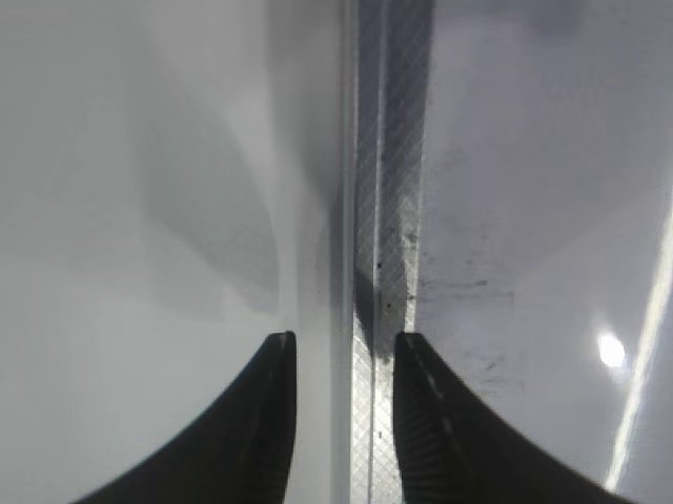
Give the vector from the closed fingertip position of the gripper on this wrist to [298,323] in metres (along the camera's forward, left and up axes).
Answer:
(0.012, 0.012, 0.009)

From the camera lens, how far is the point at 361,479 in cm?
15.2

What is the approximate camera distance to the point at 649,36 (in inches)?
4.64

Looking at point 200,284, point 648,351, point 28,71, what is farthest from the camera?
point 648,351

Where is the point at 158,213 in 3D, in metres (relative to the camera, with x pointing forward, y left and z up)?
(0.118, 0.040, 0.005)

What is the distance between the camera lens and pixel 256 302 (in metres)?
0.129

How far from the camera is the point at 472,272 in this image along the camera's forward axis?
0.133m

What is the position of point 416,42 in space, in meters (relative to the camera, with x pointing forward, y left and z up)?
(0.111, -0.017, 0.041)

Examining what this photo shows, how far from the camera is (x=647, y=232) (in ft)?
0.447

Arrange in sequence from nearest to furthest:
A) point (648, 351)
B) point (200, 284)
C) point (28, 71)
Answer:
point (28, 71) < point (200, 284) < point (648, 351)

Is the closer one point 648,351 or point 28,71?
point 28,71

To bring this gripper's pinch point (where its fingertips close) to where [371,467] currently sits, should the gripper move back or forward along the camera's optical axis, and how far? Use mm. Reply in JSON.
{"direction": "forward", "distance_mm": 31}

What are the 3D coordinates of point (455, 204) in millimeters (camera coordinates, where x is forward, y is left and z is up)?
(126, -29, 7)

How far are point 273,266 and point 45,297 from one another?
0.053 metres

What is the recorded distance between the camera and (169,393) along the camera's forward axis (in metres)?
0.135

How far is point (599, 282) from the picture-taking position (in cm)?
14.0

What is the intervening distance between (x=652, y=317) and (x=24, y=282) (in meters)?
0.163

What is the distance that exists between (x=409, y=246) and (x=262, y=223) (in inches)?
1.43

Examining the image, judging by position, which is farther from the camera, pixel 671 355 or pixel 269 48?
pixel 671 355

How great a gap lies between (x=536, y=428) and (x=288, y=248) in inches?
3.73

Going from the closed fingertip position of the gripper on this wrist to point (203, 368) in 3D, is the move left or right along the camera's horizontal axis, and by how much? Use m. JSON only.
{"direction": "left", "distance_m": 0.036}

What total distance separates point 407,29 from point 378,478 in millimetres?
123

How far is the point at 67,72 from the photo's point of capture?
10.5 centimetres

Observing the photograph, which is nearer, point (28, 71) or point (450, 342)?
point (28, 71)

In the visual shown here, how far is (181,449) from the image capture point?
72 millimetres

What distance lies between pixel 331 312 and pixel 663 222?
0.089m

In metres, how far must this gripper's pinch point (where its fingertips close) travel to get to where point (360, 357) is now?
0.016
